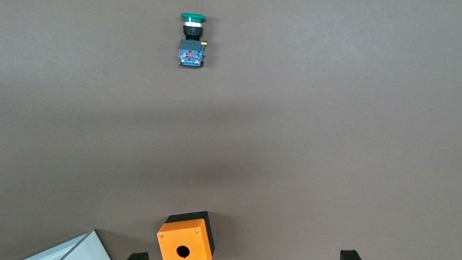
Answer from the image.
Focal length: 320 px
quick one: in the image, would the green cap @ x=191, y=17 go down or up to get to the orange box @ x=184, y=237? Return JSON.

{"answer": "down"}

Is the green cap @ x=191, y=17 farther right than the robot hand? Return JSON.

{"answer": false}

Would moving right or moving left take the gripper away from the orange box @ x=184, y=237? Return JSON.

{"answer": "right"}

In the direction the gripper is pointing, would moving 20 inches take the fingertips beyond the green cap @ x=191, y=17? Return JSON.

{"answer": true}

